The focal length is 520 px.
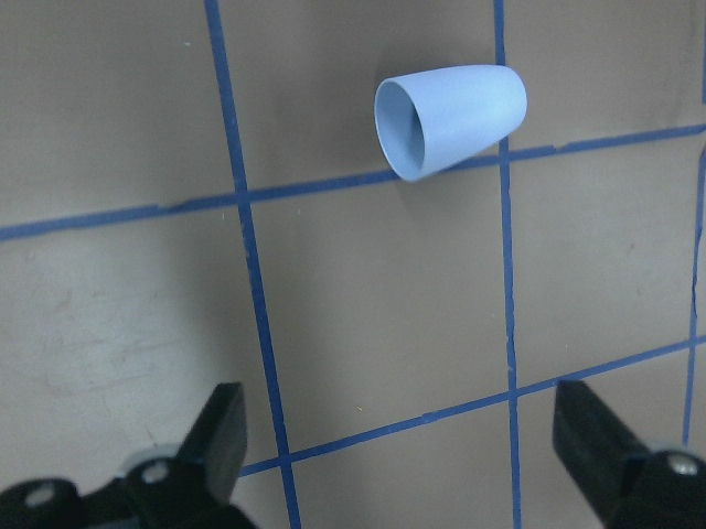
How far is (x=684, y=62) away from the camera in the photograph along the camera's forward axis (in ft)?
1.714

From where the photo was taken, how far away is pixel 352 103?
430 millimetres

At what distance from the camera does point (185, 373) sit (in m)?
0.434

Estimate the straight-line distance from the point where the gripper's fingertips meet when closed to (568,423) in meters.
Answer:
0.049

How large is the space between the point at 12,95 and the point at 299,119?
202mm

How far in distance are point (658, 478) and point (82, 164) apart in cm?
40.1

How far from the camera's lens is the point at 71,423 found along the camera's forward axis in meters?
0.413

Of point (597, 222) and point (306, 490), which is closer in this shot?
point (306, 490)

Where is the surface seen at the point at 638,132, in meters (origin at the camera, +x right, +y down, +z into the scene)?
(0.280, -0.132, 0.523)

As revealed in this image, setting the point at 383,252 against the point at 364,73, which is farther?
the point at 383,252

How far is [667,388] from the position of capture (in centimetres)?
61.4

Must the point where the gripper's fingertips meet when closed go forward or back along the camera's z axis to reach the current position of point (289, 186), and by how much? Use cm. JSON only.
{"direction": "forward", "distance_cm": 26.9}

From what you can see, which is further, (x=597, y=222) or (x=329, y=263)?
(x=597, y=222)

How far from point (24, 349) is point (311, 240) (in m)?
0.236

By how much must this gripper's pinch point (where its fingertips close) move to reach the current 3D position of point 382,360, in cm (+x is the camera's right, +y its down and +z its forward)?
(0.8, 5.4, 32.9)

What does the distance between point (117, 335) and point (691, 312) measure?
1.996ft

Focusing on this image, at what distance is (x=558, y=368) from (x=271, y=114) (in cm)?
39.4

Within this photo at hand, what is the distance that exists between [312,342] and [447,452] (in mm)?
196

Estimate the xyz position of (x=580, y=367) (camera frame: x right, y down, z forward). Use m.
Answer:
(0.240, 0.115, 0.565)

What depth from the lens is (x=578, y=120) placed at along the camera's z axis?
499 millimetres

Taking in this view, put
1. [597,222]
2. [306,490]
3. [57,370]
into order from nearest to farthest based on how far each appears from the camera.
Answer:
[57,370] → [306,490] → [597,222]

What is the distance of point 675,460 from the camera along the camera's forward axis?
0.098m

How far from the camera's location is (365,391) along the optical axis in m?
0.489

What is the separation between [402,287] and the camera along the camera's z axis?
18.82 inches

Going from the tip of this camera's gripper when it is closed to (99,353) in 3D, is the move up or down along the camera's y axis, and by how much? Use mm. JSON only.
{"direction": "down", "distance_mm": 33}

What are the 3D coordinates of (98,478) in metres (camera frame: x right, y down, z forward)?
(-0.220, 0.181, 0.429)

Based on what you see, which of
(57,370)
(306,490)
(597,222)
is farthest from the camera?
(597,222)
